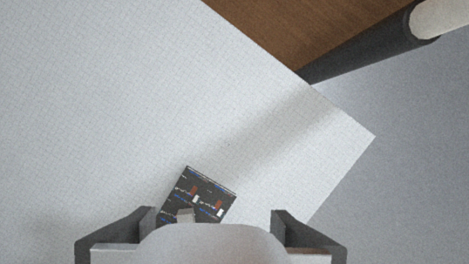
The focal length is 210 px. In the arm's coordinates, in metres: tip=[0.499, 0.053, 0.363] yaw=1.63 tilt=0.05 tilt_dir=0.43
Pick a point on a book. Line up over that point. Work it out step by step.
Book: at (197, 198)
Spot straight below the gripper: (212, 153)
Gap right in the image ≈ -0.030 m
Gap up in the image ≈ -0.095 m
Image right, in the arm's axes = (cos(yaw), sin(yaw)) = (cos(1.63), sin(1.63)) = (-0.059, 0.998)
Image up, in the arm's axes = (-sin(yaw), cos(yaw)) = (-0.998, -0.059)
Move = gap right × image right + gap up × image up = -0.030 × (-0.059, 0.998) + (-0.095) × (-0.998, -0.059) = (0.097, -0.024) m
New position = tip + move = (0.499, 0.053) + (0.097, -0.024) = (0.596, 0.029) m
Length of the move = √(0.097² + (-0.024)²) = 0.100 m
Lined up before moving (within 0.02 m)? 0.100 ≥ 0.02, so no
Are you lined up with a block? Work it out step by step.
Block: at (186, 215)
Spot straight below the gripper: (212, 153)
Gap right in the image ≈ -0.050 m
Gap up in the image ≈ -0.121 m
Image right, in the arm's axes = (cos(yaw), sin(yaw)) = (cos(1.63), sin(1.63)) = (-0.059, 0.998)
Image up, in the arm's axes = (-sin(yaw), cos(yaw)) = (-0.998, -0.059)
Move = gap right × image right + gap up × image up = -0.050 × (-0.059, 0.998) + (-0.121) × (-0.998, -0.059) = (0.124, -0.043) m
New position = tip + move = (0.499, 0.053) + (0.124, -0.043) = (0.623, 0.010) m
Length of the move = √(0.124² + (-0.043)²) = 0.131 m
Lined up (within 0.02 m)? 0.131 ≥ 0.02, so no
